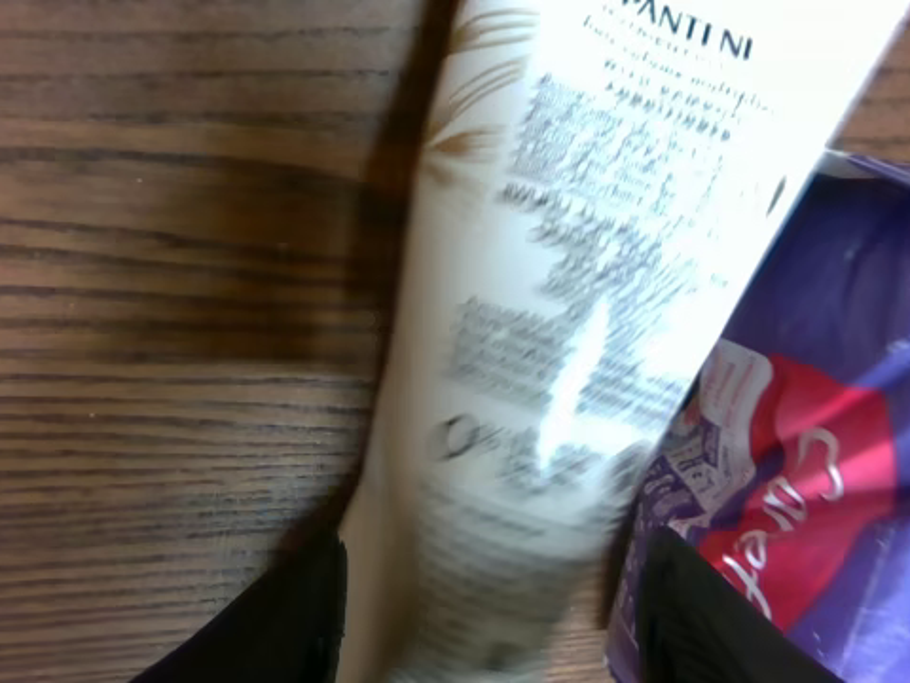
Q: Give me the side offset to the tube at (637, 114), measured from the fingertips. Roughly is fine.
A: right: 21 millimetres
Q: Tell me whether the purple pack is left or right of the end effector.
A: right
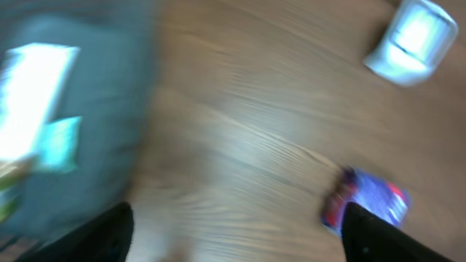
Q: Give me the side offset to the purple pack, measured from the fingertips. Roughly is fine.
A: right: 232 millimetres
